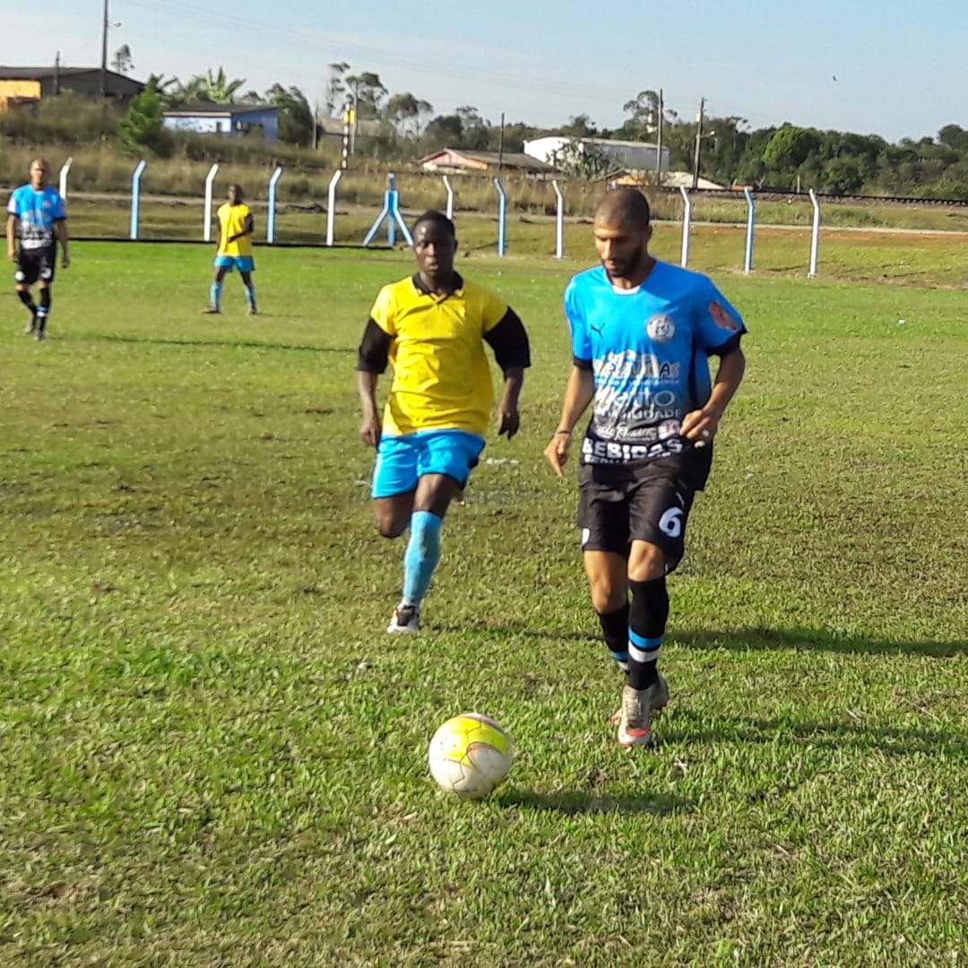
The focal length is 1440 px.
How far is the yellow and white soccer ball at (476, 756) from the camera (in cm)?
454.7
